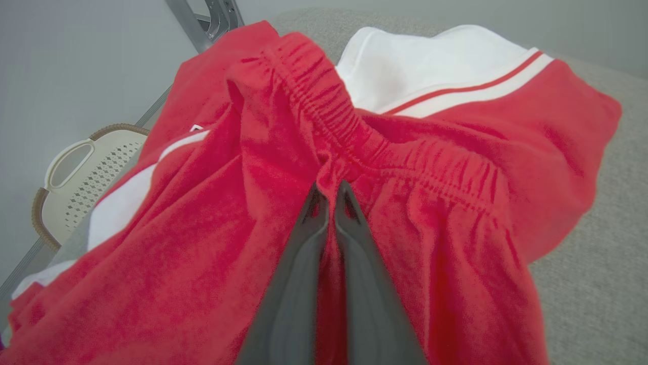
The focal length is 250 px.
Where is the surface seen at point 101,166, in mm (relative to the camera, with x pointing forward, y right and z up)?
(480, -446, 31)

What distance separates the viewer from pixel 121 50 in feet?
1.529

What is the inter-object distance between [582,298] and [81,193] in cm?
68.9

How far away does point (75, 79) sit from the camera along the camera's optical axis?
418 mm

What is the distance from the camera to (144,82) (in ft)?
1.765

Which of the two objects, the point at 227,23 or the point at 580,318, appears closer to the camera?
the point at 580,318

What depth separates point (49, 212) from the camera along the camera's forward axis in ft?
1.405

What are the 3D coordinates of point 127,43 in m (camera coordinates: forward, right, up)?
(0.472, -0.396, 0.278)

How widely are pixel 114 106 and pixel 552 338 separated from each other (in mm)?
703

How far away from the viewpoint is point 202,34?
62.4 centimetres

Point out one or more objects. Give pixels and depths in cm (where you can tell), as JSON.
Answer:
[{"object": "cream perforated basket", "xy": [86, 178], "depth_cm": 46.7}, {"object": "garment", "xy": [430, 151]}]

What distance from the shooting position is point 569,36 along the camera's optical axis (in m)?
0.353

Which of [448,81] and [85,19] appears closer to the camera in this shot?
[448,81]

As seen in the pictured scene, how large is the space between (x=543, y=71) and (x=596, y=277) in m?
0.100

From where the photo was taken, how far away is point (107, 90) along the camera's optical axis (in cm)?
47.5

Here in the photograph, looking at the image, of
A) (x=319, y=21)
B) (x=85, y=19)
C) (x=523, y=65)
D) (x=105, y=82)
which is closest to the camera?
(x=523, y=65)

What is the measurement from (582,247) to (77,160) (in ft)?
2.249

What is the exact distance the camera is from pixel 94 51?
426mm
